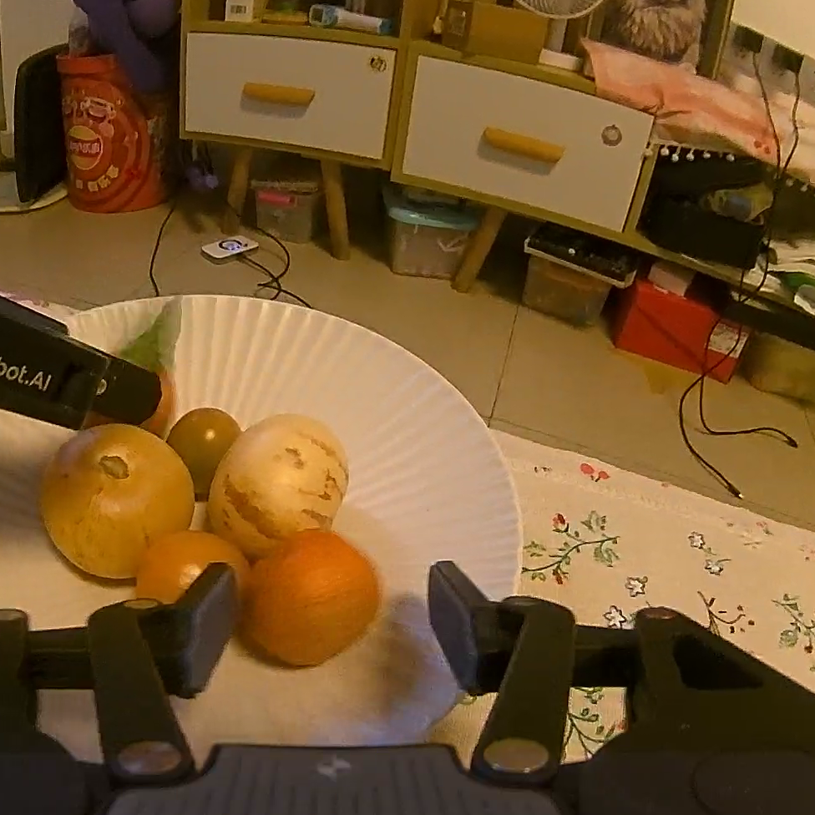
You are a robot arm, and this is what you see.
**Question:** Find the true width of the orange fruit near (311, 597).
**Answer:** 3.3 centimeters

**Question:** Report the depth value at the orange fruit near (311, 597).
**Answer:** 15.4 centimeters

